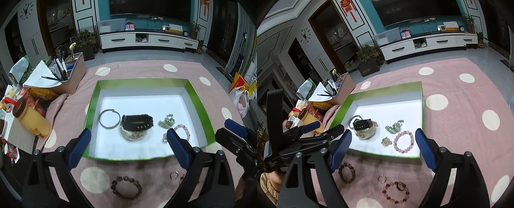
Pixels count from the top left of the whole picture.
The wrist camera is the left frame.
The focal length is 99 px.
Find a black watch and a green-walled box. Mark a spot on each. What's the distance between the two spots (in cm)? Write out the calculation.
Black watch: at (137, 123), depth ≈ 19.5 cm
Green-walled box: at (199, 102), depth ≈ 21.2 cm
Gap in the image plane ≈ 17.3 cm
Depth gap = 21.2 − 19.5 = 1.7 cm
Distance = √(gap in the image plane² + depth gap²) = √(17.3² + 1.7²) = 17.4 cm
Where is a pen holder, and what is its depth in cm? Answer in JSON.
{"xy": [72, 75], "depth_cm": 31.6}
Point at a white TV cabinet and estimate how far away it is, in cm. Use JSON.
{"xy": [144, 40], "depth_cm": 155.3}
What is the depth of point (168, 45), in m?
1.581
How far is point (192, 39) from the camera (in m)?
1.495
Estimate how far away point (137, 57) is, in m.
1.471
